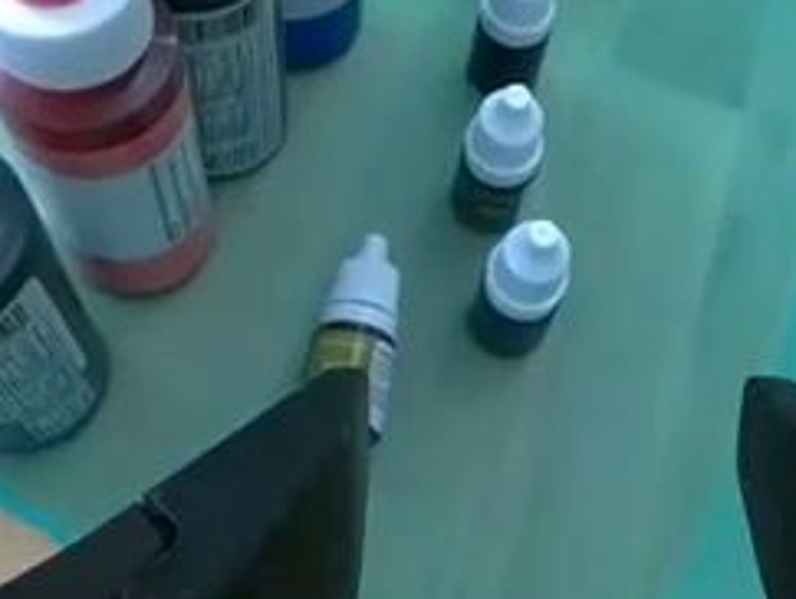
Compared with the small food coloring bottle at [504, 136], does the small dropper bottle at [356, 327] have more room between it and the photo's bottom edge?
No

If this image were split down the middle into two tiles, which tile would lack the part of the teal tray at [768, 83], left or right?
Left

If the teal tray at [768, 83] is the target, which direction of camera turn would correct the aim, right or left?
Right

